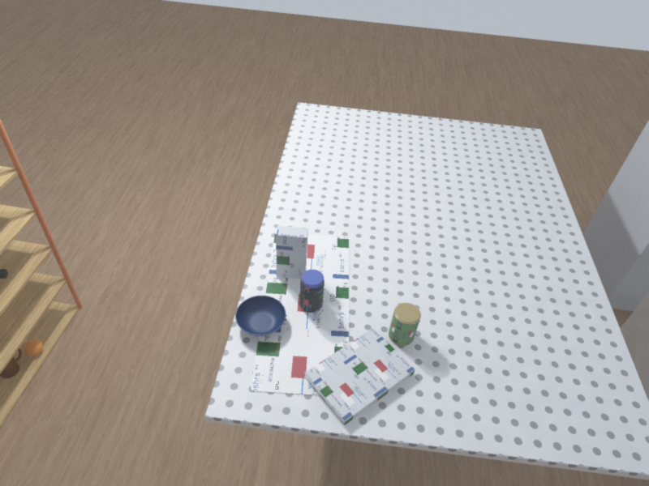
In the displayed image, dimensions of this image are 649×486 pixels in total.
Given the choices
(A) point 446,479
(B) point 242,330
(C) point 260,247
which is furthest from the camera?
(A) point 446,479

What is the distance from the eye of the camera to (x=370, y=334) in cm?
140.1

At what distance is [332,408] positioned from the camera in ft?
4.11

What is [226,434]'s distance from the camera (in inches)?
77.55

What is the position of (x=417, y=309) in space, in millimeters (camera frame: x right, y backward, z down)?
(255, -1366, 184)

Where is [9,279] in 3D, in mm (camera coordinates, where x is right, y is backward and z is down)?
(-1228, -1940, 144)

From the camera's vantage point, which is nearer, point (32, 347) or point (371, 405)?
point (371, 405)

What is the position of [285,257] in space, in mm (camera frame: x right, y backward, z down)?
(-118, -1499, 43)

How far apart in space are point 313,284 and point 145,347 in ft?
3.93

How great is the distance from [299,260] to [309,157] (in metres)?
0.68

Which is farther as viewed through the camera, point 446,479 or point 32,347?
point 32,347

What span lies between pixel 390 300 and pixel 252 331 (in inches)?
16.90

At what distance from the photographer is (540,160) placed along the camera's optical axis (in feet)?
7.02

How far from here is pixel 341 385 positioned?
4.208ft

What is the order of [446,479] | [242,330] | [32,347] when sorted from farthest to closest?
[32,347], [446,479], [242,330]

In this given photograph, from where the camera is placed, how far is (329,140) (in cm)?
214.9

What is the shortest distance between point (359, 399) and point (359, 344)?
0.17 metres

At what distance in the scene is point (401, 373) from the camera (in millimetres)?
1319

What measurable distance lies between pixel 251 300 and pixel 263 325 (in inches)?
3.26

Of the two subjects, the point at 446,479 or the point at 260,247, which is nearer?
the point at 260,247

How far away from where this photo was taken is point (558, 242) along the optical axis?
69.57 inches

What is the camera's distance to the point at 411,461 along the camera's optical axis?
1940mm

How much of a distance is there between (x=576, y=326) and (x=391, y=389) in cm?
63.1
